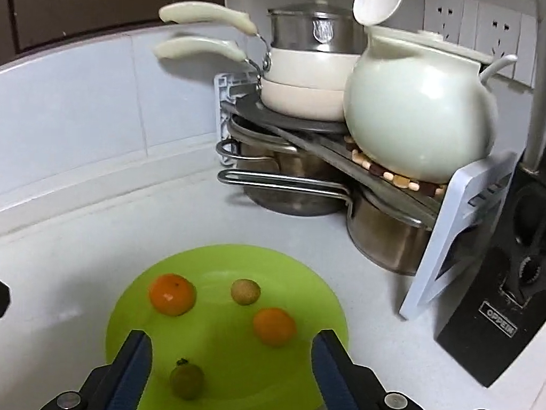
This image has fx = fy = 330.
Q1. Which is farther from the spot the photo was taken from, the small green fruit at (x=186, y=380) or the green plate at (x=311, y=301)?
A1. The green plate is further.

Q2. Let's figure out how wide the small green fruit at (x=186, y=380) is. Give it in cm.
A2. roughly 2.9 centimeters

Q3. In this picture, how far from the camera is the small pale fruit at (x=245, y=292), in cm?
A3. Roughly 31.4 centimeters from the viewpoint.

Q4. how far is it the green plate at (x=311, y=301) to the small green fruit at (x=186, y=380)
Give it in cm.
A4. approx 14.4 centimeters

